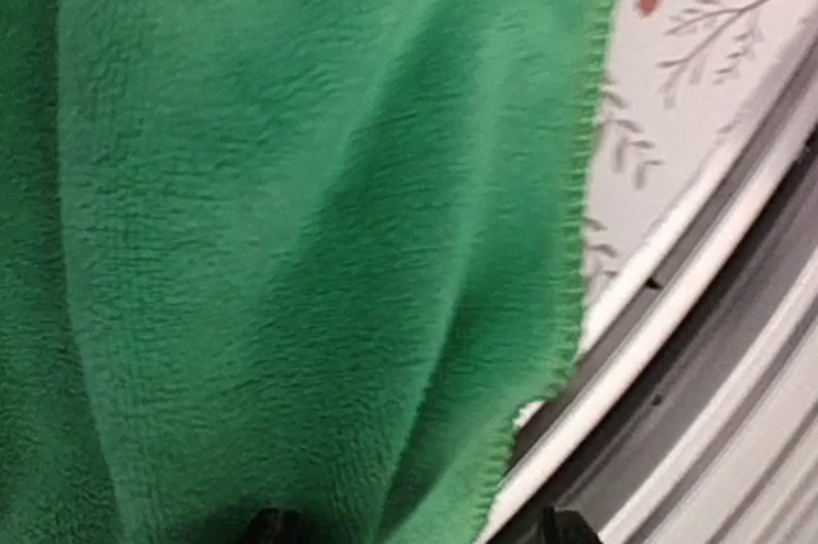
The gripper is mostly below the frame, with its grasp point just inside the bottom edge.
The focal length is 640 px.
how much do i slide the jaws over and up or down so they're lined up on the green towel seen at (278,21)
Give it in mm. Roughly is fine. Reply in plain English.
Move 21 mm left and 74 mm up.
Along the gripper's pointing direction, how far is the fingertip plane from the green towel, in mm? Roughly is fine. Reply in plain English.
Still 31 mm.
